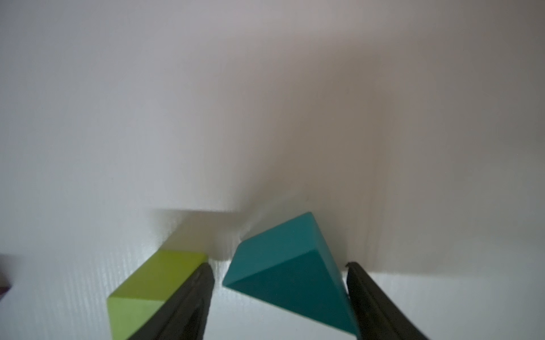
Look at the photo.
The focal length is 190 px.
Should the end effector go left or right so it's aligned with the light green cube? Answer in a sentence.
Measured against the claw, the light green cube lies left.

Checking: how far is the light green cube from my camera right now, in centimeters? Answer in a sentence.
In this image, the depth of the light green cube is roughly 8.6 centimeters.

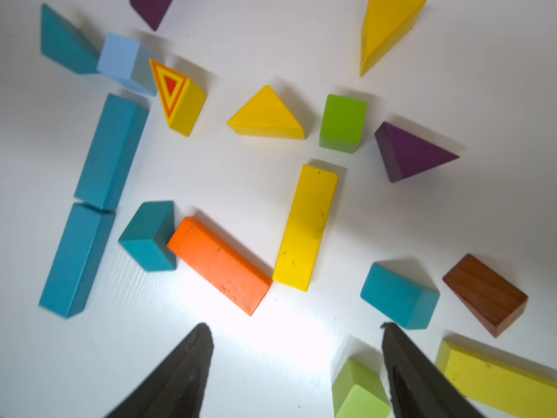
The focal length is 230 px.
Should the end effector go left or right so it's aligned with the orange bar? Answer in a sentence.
Measured against the claw, the orange bar lies left.

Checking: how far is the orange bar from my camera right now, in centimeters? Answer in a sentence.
In this image, the depth of the orange bar is roughly 19.5 centimeters.

